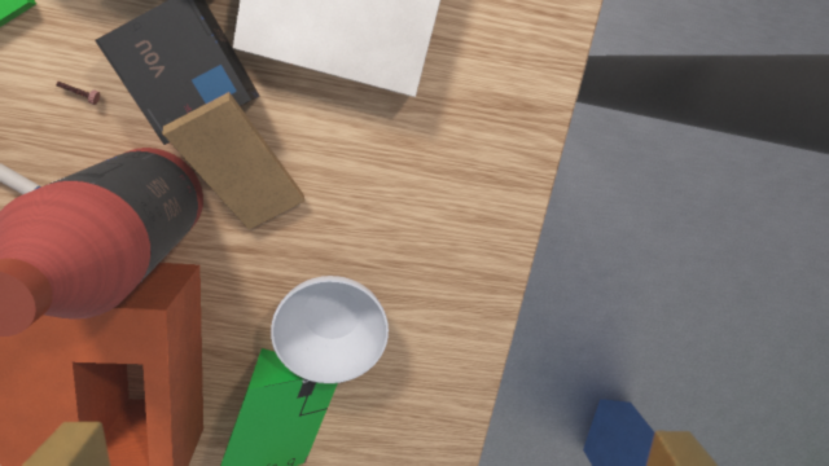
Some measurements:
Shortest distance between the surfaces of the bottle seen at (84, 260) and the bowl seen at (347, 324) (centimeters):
8
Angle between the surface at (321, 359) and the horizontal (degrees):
52
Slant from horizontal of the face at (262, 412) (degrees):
39
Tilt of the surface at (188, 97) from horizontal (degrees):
0
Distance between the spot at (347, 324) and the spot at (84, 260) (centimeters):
22
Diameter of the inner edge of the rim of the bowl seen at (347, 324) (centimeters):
8
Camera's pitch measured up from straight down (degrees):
19
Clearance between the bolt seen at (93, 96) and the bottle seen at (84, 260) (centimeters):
3
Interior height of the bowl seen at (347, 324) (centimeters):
3
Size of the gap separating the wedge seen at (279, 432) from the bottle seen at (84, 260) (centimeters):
11
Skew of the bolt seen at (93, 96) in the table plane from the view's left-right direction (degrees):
23
